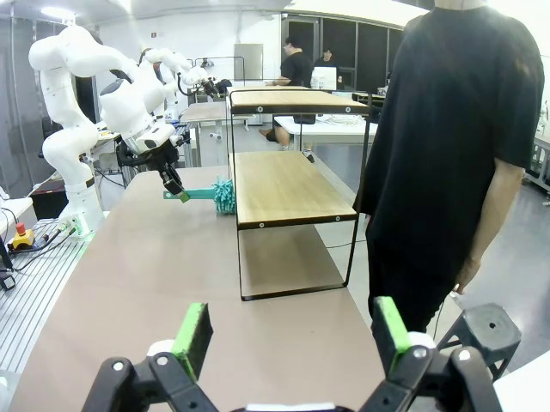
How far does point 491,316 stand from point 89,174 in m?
1.601

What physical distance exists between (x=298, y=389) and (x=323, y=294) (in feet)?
0.658

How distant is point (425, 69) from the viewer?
0.507m

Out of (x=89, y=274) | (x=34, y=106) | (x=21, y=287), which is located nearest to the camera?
(x=89, y=274)

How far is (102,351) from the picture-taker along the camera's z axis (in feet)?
1.436

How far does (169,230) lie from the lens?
80.8cm

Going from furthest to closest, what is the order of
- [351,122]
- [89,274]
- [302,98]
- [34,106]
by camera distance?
1. [34,106]
2. [351,122]
3. [89,274]
4. [302,98]

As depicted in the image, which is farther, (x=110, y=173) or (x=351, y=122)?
(x=110, y=173)

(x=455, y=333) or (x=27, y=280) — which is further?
(x=455, y=333)

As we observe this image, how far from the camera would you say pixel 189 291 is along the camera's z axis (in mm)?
580

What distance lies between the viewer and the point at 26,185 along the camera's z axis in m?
3.515

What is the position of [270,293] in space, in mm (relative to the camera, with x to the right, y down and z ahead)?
(2, 140, 555)

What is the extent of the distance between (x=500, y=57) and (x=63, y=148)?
1186mm

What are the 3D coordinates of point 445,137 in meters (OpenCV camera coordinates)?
(0.321, -0.143, 0.499)

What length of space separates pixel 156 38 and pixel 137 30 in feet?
1.353

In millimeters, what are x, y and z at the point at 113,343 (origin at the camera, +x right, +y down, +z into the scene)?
(-264, 217, 456)

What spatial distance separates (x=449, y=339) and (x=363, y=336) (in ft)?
2.950

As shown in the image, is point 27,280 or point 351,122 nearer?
point 27,280

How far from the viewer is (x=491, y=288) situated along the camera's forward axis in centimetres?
169.9

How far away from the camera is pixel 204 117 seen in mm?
2548

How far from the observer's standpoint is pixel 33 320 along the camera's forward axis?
681 millimetres

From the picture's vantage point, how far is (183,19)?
4.983 meters

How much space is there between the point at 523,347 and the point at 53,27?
6.801m
